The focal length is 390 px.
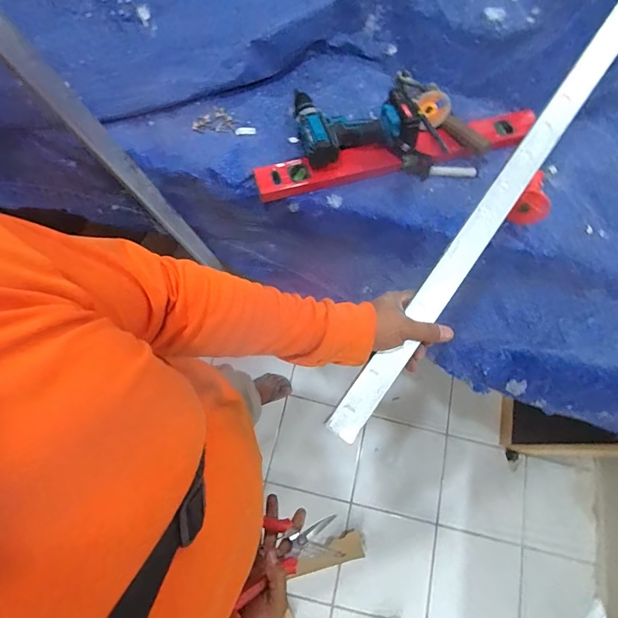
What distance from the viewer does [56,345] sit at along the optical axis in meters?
0.20

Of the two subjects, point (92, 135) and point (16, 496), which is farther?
point (92, 135)

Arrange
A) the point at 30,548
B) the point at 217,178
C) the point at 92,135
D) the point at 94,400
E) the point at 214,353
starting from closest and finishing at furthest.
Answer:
1. the point at 30,548
2. the point at 94,400
3. the point at 214,353
4. the point at 92,135
5. the point at 217,178

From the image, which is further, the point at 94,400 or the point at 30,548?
the point at 94,400

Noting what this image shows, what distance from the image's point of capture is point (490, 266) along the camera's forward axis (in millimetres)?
776

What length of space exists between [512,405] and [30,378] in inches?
58.37

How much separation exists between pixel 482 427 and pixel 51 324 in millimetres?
1486

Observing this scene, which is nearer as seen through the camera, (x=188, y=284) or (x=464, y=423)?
(x=188, y=284)

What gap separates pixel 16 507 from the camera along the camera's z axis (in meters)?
0.17

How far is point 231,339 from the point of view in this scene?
428 millimetres

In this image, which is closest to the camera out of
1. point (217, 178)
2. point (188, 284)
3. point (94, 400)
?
point (94, 400)

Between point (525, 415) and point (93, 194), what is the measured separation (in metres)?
1.44

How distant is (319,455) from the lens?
1.40 meters

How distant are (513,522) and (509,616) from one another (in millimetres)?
264

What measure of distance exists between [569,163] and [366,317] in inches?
25.46

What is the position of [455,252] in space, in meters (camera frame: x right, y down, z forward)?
(0.183, -0.071, 0.488)

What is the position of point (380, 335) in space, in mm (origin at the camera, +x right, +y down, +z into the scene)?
(82, 30, 445)

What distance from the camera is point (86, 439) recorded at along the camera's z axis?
19.9 centimetres

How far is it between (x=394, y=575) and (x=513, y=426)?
629mm

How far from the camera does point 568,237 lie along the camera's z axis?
75.9cm

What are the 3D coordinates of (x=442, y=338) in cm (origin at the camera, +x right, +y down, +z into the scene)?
(15.8, 3.5, 46.2)

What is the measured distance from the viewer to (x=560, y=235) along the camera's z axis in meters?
0.76

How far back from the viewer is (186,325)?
0.40 m
